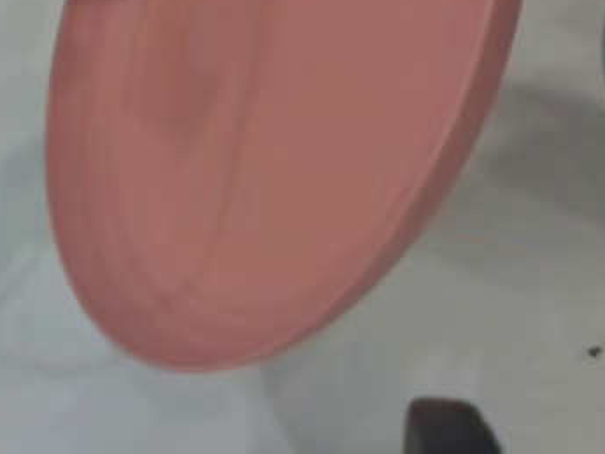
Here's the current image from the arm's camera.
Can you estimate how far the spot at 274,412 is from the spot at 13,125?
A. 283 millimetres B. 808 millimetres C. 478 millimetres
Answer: A
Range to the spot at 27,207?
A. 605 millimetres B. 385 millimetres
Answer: A
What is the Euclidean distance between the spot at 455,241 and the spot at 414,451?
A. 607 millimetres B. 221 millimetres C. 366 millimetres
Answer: C
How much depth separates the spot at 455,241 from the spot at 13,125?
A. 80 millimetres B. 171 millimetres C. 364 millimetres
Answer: B
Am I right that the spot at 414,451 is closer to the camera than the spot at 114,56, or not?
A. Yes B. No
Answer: A
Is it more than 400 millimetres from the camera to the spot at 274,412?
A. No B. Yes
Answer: B
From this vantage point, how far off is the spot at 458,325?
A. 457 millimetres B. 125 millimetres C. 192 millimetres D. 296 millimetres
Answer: A
